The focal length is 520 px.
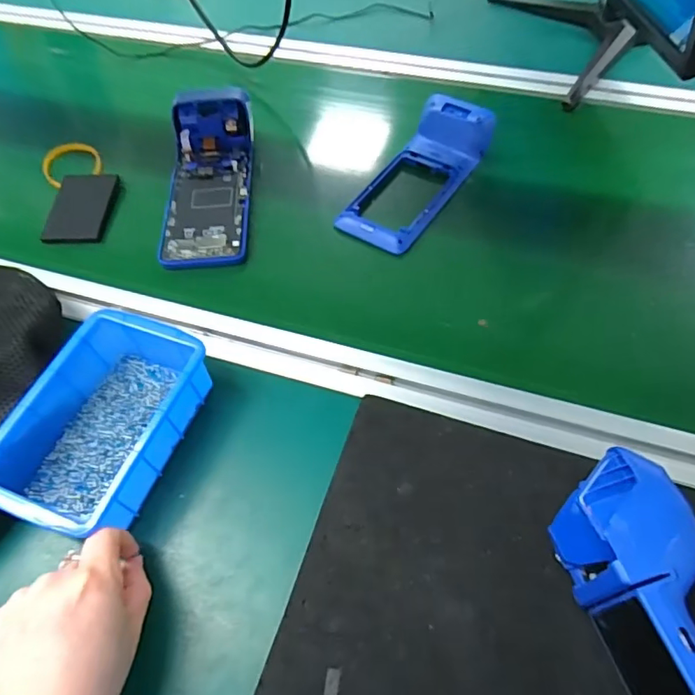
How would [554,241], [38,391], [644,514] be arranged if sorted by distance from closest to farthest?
[644,514]
[38,391]
[554,241]

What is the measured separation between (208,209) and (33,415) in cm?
25.1

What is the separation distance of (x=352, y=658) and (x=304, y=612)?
37 millimetres

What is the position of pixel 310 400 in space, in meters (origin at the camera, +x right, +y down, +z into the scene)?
(-0.028, 0.041, 0.400)

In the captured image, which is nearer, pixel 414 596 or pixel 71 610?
pixel 71 610

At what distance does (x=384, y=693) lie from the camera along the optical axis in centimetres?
29.2

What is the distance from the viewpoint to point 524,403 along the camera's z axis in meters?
0.408

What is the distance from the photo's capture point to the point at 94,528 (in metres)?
0.311

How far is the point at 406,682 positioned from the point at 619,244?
612 mm

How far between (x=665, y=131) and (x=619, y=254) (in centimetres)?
15.5

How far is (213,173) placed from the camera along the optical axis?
54.1 centimetres

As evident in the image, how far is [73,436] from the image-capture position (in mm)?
385

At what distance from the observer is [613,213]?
692 millimetres

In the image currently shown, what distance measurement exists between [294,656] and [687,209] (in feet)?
2.047

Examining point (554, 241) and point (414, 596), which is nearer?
point (414, 596)

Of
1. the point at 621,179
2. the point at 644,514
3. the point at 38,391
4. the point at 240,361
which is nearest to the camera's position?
the point at 644,514

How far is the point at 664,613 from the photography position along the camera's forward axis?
230 millimetres

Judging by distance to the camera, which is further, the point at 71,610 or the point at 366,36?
the point at 366,36

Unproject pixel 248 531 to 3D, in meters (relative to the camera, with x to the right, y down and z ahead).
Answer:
(-0.066, 0.123, 0.352)

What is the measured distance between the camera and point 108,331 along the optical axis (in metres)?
0.399

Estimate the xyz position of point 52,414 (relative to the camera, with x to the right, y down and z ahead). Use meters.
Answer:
(-0.212, 0.048, 0.376)

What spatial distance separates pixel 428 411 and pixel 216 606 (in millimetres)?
189

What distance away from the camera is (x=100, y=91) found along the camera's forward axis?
218.1cm
